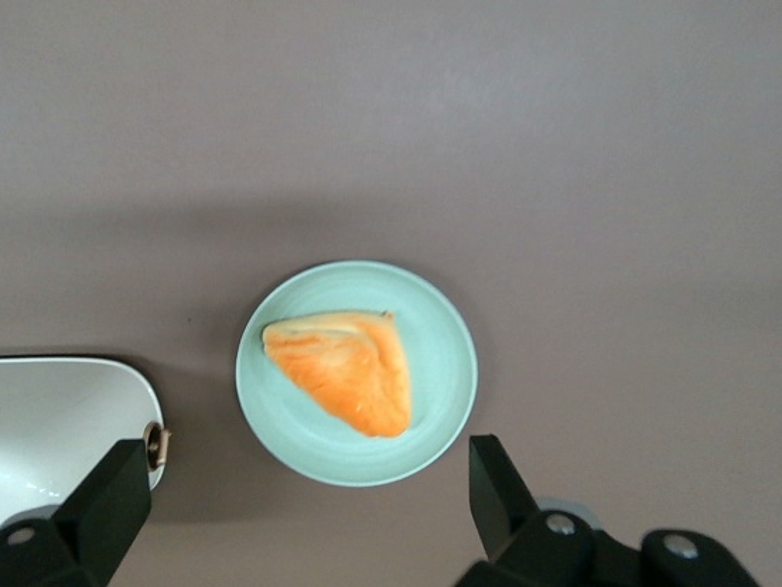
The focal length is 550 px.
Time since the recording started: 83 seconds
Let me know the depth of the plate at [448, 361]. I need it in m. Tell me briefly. Somewhere near 0.460 meters.
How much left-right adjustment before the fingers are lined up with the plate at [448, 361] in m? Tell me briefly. Approximately 0.093 meters to the right.
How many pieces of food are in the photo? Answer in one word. One
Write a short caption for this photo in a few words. Golden pastry on a turquoise plate
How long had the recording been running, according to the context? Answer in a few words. 83 seconds
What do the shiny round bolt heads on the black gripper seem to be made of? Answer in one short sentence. They seem to be made of metal.
